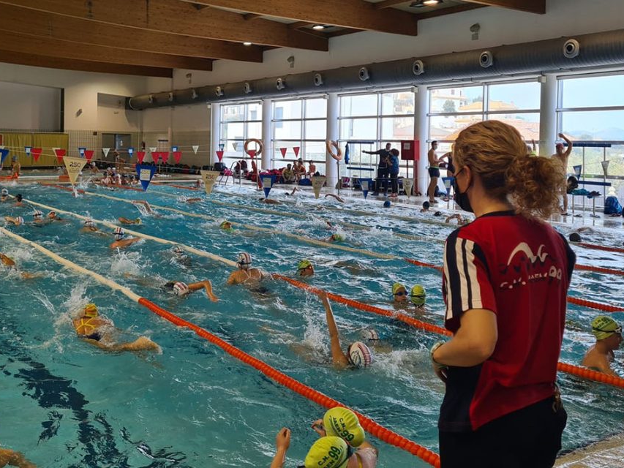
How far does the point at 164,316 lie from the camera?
6.32 m

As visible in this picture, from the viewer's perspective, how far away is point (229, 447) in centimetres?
380

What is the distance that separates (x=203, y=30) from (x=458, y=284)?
1682cm

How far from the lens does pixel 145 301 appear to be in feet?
22.2

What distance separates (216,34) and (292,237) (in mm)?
8445

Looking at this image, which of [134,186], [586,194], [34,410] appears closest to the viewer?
[34,410]

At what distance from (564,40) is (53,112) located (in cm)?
2458

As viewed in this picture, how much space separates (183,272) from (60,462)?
5.02 m

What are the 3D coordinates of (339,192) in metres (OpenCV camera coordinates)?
(0.83, -1.24, 20.06)

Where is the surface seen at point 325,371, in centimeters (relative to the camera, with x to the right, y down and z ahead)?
(10, 102, 498)

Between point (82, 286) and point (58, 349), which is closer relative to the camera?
point (58, 349)

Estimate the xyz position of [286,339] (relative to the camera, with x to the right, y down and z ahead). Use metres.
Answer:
(-0.22, 0.92, 5.81)

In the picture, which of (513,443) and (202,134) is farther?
(202,134)

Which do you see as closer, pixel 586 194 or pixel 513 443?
pixel 513 443

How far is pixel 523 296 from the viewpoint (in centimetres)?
153

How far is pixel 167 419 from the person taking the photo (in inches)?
165

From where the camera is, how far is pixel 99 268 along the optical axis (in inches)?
336

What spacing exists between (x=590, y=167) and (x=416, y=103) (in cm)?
513

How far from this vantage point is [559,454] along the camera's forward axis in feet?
10.9

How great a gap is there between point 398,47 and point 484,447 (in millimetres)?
18094

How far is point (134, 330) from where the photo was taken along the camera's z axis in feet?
19.8

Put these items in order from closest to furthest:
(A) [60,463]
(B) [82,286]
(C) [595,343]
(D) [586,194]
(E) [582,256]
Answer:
1. (A) [60,463]
2. (C) [595,343]
3. (B) [82,286]
4. (E) [582,256]
5. (D) [586,194]

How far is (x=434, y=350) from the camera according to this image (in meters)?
1.57
